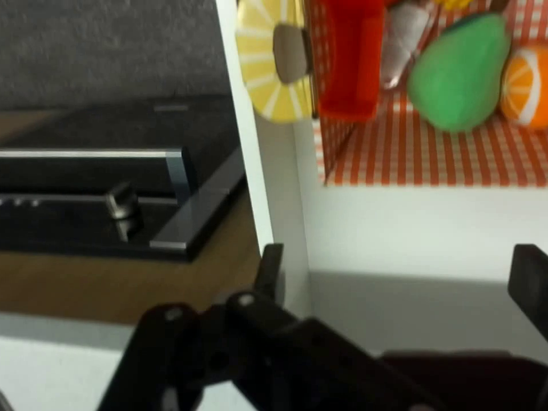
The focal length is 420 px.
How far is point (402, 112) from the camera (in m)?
0.357
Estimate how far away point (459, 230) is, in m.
0.399
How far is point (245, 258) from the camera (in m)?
0.467
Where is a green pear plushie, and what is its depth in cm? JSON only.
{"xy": [454, 81], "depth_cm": 29.3}
